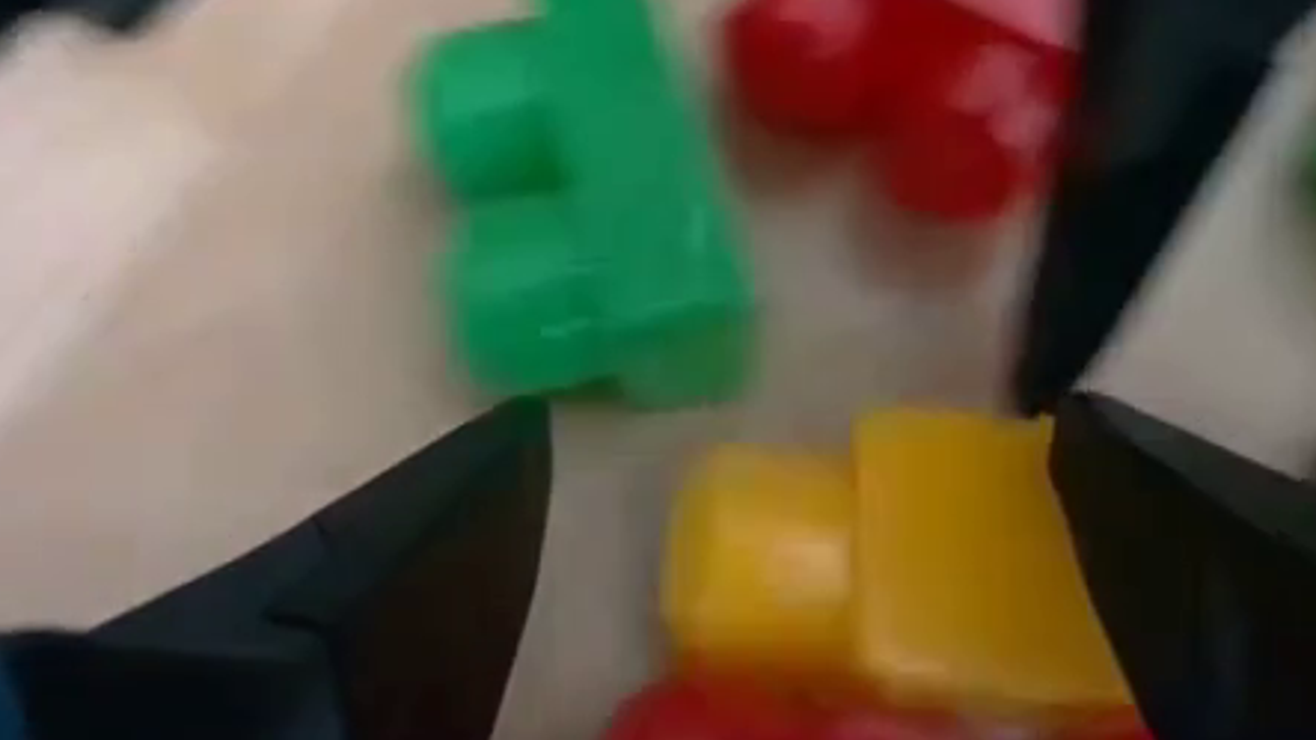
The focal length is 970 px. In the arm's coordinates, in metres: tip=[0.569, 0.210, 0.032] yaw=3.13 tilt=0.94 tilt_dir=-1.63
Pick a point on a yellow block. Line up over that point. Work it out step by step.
Yellow block: pixel (862, 548)
Spot straight below the gripper: (802, 448)
Gap right in the picture ≈ 0.006 m
Gap up in the picture ≈ -0.013 m
Picture right, in the arm's axes = (cos(yaw), sin(yaw)) = (cos(3.13), sin(3.13)) = (-1.000, 0.012)
Picture up, in the arm's axes = (-sin(yaw), cos(yaw)) = (-0.012, -1.000)
Move = gap right × picture right + gap up × picture up = 0.006 × (-1.000, 0.012) + (-0.013) × (-0.012, -1.000) = (-0.006, 0.013) m
Target = tip + move = (0.569, 0.210) + (-0.006, 0.013) = (0.563, 0.223) m
Length of the move = √((-0.006)² + 0.013²) = 0.014 m
Lined up before moving (within 0.02 m)? 0.014 < 0.02, so yes
